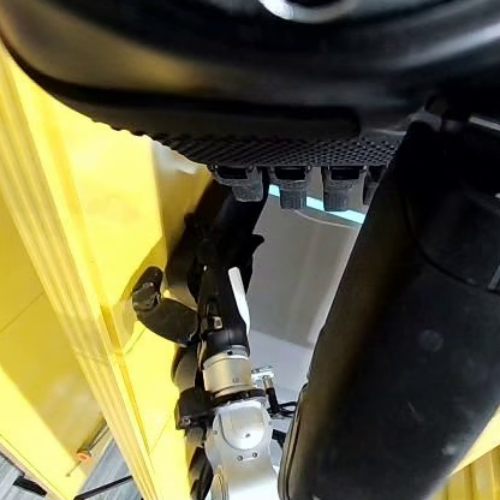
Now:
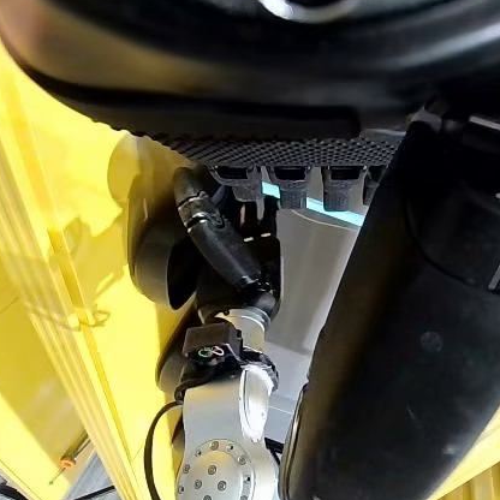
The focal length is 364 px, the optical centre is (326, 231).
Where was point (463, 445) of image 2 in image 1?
on the gripper
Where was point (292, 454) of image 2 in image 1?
on the gripper
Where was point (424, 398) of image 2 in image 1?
on the gripper
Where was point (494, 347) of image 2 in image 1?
on the gripper
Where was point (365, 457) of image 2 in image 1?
on the gripper
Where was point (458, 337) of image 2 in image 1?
on the gripper
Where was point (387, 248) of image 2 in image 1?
on the gripper
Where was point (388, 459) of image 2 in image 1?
on the gripper
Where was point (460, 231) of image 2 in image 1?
on the gripper
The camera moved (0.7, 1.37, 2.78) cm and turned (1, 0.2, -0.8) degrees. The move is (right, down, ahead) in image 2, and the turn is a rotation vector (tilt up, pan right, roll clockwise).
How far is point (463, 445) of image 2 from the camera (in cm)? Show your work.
Match in image 1: it moves with the camera, so can't triangulate
Depth ≈ 7.0 cm
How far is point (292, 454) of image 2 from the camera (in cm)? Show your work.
Match in image 1: it moves with the camera, so can't triangulate
Depth ≈ 9.6 cm
